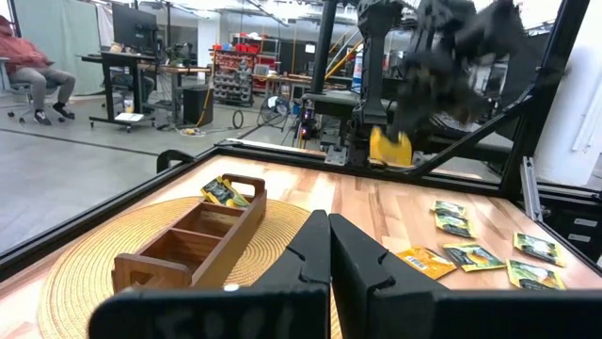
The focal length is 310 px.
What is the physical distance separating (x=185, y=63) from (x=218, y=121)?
926mm

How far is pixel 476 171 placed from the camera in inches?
30.81

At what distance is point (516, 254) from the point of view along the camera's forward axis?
0.47m

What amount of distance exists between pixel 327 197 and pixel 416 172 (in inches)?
10.24

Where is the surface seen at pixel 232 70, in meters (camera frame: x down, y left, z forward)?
(-1.478, 1.024, 4.402)

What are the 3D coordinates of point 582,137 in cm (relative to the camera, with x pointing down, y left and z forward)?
(-38.2, -310.8, 335.3)

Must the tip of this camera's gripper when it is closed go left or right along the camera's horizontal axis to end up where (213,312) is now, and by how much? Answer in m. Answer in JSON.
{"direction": "left", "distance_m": 0.021}

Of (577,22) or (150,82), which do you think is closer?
(577,22)

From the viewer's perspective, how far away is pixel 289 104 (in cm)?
426.6

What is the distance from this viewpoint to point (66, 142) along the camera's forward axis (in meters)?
2.97

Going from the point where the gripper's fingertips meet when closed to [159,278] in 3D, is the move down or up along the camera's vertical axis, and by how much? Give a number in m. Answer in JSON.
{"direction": "down", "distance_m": 0.081}

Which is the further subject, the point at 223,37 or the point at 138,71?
the point at 223,37

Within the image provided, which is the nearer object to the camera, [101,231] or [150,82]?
[101,231]

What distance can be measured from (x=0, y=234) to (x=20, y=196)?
1.540 feet

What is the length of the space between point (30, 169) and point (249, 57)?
9.508ft

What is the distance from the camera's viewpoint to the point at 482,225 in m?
0.55

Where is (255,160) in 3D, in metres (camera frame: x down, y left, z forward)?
(-0.028, 0.117, 0.743)

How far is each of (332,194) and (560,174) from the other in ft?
13.51

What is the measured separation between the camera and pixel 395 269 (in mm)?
66

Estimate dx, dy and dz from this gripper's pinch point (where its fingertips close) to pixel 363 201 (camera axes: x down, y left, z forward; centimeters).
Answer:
(3.8, -10.6, 47.8)

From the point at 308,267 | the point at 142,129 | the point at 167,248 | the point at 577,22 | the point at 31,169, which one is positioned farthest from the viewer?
the point at 142,129

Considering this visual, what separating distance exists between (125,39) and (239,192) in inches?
149.24

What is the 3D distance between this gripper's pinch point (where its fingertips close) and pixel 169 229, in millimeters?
296

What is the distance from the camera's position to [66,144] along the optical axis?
114.96 inches

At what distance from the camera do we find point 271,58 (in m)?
4.38

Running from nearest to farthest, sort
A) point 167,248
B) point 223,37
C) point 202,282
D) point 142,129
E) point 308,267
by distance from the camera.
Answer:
point 308,267
point 202,282
point 167,248
point 142,129
point 223,37

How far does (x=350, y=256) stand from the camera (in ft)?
0.24
